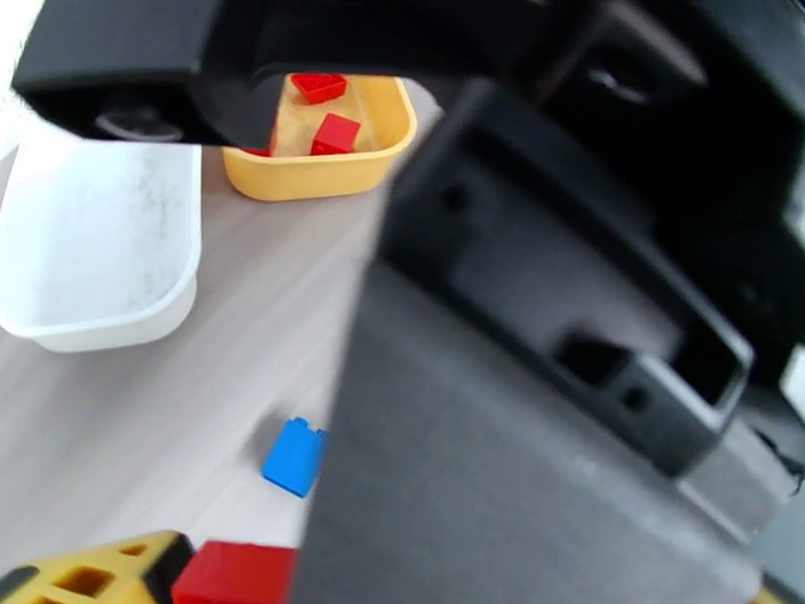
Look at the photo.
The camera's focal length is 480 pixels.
Q: Looking at the picture, is the small red plastic studded brick at (320, 88) down or up from the white tub at (96, 243)? Just say which.
A) down B) up
A: B
Q: Should the gripper go down or up in the frame to narrow its gap to the yellow tub at (377, 102)?
A) up B) down
A: A
Q: In terms of the image's left and right, which way does the white tub at (96, 243) go to reach the yellow tub at (377, 102)?
A) left B) right
A: B
Q: Going by the photo, to move the white tub at (96, 243) to where the small red plastic studded brick at (320, 88) is, would you go right or left?
A) right B) left
A: A
